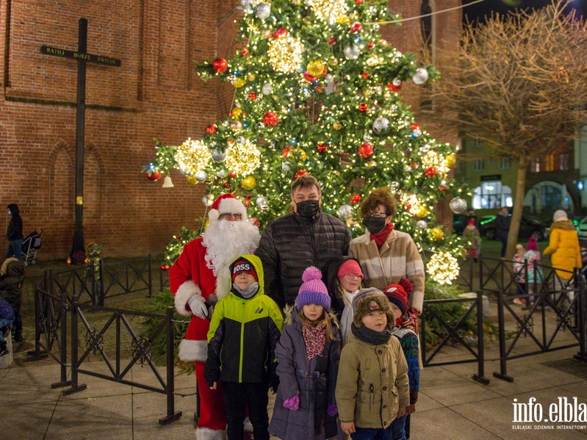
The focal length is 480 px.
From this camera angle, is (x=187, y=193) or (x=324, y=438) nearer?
(x=324, y=438)

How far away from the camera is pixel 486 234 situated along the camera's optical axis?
2607cm

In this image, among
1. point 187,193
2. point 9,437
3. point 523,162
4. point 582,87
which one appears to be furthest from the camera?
point 187,193

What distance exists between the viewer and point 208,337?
11.0 ft

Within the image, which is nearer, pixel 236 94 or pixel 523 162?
pixel 236 94

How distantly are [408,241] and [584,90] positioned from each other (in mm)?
8487

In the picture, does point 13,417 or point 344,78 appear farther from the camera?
point 344,78

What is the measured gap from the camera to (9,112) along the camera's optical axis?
39.6 ft

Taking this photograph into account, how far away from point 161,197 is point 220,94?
11.3 ft

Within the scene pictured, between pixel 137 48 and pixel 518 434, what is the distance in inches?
514

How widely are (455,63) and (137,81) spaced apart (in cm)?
862

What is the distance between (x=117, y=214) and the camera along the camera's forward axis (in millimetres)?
13174

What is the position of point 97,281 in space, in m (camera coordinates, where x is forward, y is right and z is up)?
(9.05, -3.71, -1.17)

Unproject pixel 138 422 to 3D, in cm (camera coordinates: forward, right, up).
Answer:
(415, -135, -176)

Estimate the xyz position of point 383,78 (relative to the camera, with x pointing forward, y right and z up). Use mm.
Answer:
(6632, 1251, 1979)

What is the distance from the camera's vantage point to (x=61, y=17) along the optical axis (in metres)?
12.5

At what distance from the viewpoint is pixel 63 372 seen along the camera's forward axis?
16.2 feet

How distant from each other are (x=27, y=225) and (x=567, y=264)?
40.2ft

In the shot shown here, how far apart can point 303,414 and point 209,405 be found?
920 millimetres

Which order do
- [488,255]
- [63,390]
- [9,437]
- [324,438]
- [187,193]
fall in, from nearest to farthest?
[324,438], [9,437], [63,390], [187,193], [488,255]

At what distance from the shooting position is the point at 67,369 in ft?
18.0

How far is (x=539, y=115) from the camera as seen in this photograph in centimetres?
1048

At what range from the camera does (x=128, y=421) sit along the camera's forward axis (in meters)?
4.16
